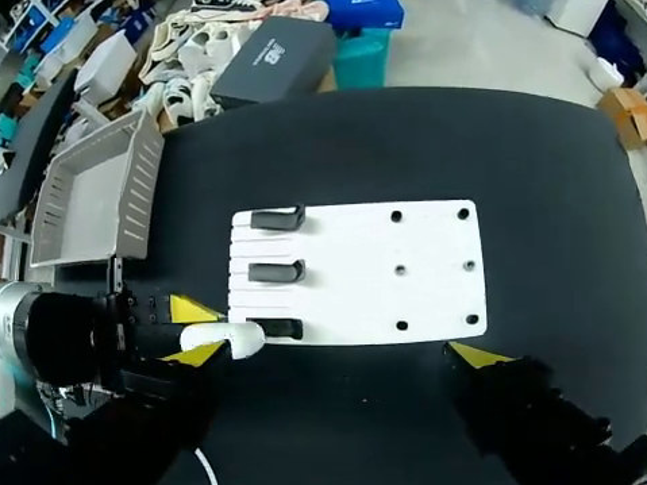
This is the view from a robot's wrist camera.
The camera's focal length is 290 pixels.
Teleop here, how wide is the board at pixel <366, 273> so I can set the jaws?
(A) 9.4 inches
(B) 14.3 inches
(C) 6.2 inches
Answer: C
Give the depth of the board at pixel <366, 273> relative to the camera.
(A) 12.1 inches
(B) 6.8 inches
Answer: A
